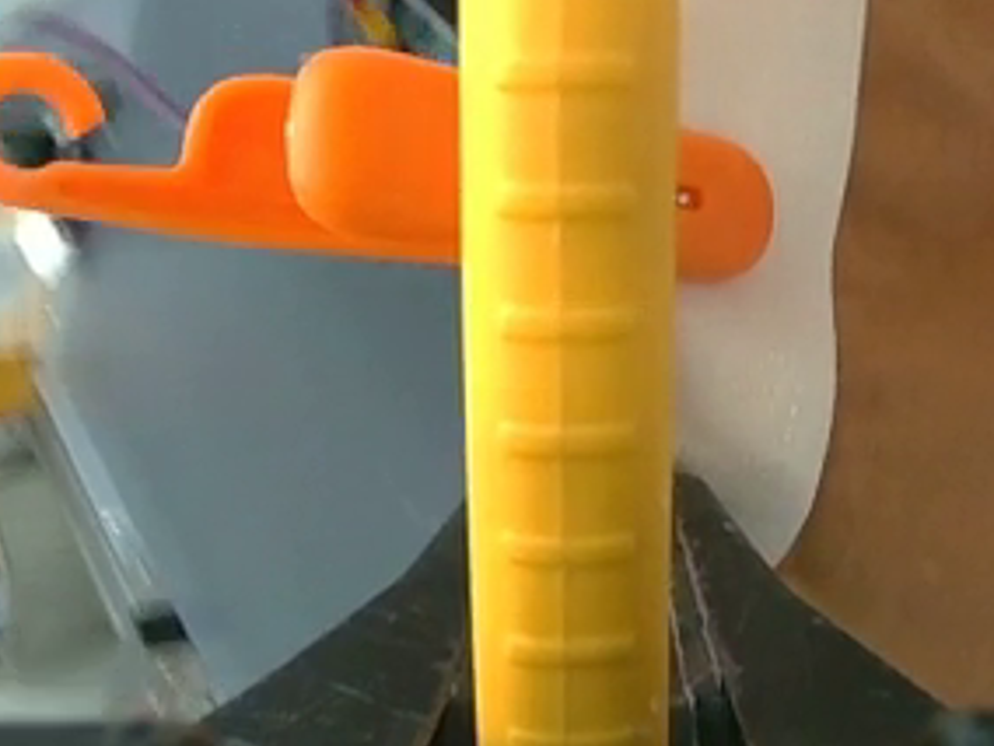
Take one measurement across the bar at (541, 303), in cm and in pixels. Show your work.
Real size ≈ 1.1 cm
Edges: (464, 303), (674, 305)
Apparent size = √((674 − 464)² + (305 − 303)²) = 210 px
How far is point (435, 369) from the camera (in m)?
0.596
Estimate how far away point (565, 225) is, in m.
0.066
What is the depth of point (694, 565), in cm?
10.5
